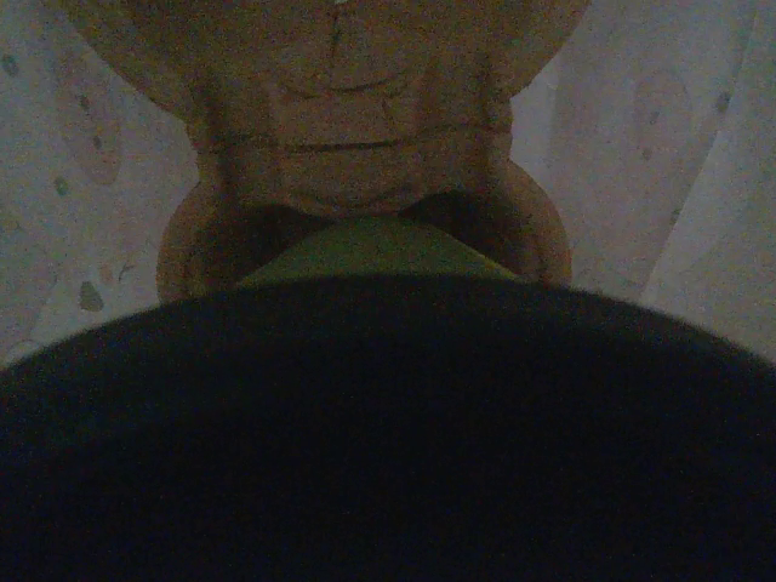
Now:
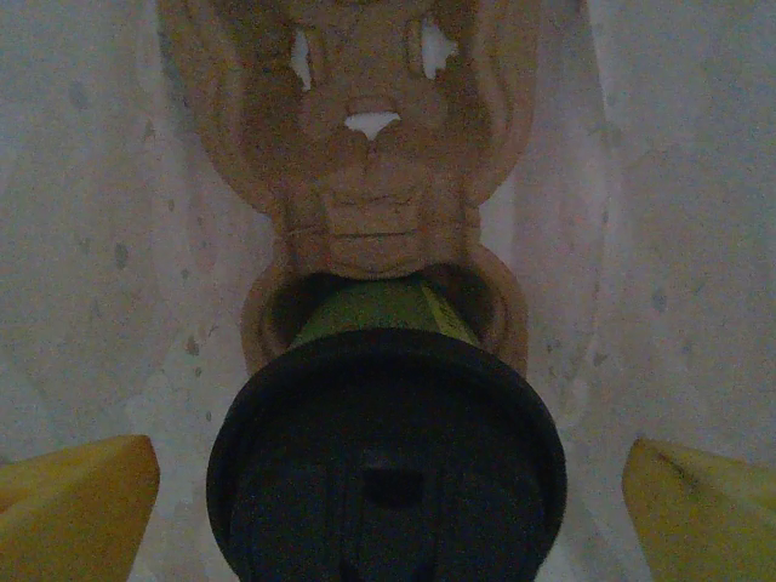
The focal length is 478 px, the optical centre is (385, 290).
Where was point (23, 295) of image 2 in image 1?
out of view
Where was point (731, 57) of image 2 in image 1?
out of view
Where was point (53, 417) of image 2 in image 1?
out of view
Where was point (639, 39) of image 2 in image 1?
out of view
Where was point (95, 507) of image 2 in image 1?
on the gripper
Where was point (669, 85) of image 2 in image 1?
out of view
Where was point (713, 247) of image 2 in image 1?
out of view
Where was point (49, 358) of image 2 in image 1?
out of view
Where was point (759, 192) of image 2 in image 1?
out of view
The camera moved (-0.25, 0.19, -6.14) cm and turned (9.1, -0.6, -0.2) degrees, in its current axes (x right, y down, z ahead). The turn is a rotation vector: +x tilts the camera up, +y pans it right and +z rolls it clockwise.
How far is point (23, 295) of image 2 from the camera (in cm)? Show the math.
Same point in image 1: out of view, so can't triangulate
Estimated depth ≈ 21.9 cm
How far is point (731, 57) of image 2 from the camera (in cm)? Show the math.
Same point in image 1: out of view, so can't triangulate
Estimated depth ≈ 18.0 cm
